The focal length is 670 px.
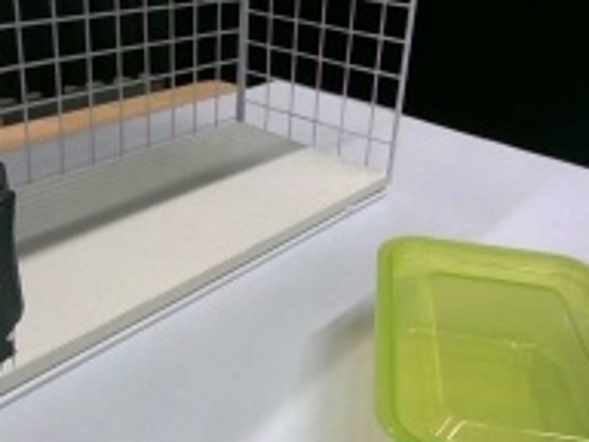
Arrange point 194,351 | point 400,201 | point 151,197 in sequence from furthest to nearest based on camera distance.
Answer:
point 400,201 > point 151,197 > point 194,351

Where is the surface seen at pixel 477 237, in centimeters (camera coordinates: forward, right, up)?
(45.5, 12.3, -1.1)

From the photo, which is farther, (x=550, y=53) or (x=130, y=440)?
(x=550, y=53)

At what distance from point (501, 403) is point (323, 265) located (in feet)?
0.452

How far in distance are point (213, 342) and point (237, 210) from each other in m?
0.118

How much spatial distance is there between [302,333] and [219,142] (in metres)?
0.233

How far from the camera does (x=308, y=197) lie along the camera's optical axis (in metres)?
0.456

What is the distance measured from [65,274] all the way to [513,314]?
8.99 inches

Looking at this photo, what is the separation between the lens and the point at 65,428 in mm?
275

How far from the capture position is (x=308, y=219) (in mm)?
434

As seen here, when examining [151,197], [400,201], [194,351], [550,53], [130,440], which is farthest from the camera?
[550,53]

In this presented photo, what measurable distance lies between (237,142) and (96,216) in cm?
16.4

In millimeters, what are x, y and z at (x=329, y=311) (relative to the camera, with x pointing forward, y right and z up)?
(366, 19, -48)

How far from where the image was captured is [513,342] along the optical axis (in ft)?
1.119

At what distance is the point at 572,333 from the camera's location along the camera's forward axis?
315mm

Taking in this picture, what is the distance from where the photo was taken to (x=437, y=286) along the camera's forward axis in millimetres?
337

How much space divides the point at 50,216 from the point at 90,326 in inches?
4.49

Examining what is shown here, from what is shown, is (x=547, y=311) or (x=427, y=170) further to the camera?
(x=427, y=170)

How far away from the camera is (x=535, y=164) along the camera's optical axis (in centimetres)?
58.9

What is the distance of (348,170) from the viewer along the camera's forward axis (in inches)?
19.91

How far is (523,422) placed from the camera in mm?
295

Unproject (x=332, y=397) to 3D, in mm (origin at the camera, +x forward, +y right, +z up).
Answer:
(307, 17, -79)

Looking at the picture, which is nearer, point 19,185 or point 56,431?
point 56,431
